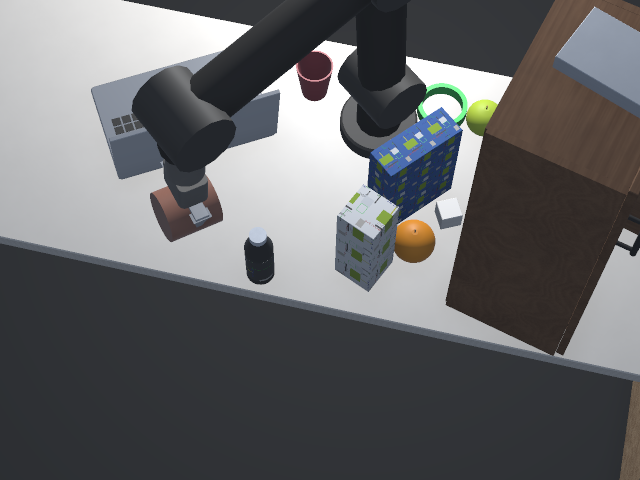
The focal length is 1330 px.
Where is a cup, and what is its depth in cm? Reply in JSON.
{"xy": [315, 75], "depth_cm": 250.3}
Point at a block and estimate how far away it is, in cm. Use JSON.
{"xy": [448, 213], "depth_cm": 235.1}
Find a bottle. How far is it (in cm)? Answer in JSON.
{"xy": [259, 257], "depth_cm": 223.4}
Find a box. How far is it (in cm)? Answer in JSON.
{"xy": [416, 163], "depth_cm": 221.6}
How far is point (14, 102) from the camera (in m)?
2.49
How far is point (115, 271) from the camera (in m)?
3.14
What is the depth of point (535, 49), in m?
1.85
